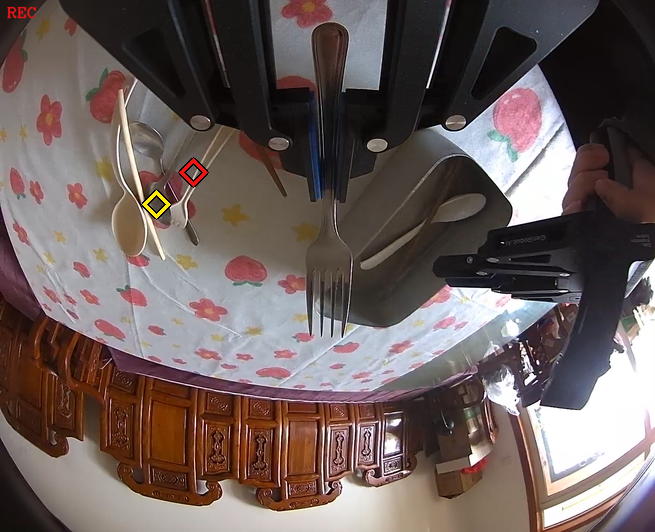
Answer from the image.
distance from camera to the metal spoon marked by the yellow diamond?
18.2 centimetres.
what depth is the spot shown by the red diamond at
18.8 centimetres.
